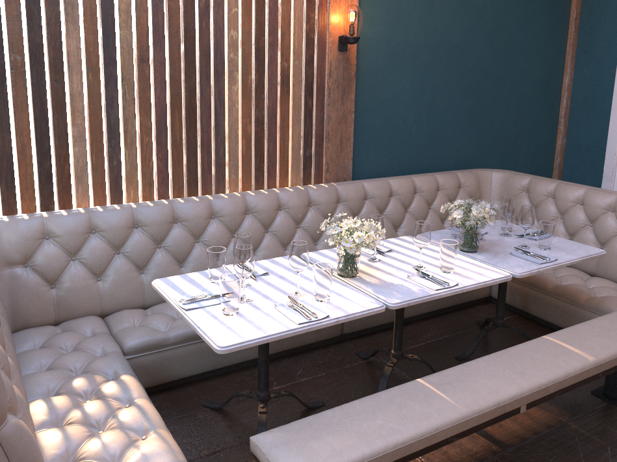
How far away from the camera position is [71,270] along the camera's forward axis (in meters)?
3.16

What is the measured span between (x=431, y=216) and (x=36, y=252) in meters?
2.80

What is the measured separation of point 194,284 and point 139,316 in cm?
70

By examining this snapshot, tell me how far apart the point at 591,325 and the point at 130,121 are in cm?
279

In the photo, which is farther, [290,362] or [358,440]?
[290,362]

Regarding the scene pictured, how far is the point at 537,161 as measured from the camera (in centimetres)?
553

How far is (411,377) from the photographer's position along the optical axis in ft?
10.7

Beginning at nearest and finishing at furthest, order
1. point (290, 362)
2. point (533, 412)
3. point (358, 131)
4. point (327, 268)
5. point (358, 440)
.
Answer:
1. point (358, 440)
2. point (327, 268)
3. point (533, 412)
4. point (290, 362)
5. point (358, 131)

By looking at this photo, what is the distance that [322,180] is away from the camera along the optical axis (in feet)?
13.8

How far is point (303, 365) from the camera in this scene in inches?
132

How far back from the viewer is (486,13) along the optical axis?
4.72 metres

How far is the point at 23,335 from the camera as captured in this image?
296 cm

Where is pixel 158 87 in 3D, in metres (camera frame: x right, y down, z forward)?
(-0.90, -0.87, 3.42)

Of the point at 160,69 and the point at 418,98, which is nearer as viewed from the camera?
the point at 160,69

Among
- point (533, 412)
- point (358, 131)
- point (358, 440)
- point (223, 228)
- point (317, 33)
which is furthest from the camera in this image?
point (358, 131)

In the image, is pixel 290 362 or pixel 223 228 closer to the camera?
pixel 290 362

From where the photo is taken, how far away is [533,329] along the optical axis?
12.8 feet

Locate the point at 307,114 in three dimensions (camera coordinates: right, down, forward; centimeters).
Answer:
(0, -82, 401)

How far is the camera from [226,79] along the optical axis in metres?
3.66

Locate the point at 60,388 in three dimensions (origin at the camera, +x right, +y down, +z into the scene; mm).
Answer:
(-1071, 676, 2535)

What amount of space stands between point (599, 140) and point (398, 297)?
3.73 meters

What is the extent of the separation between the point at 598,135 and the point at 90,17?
14.8 feet

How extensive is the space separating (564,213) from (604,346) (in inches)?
67.6
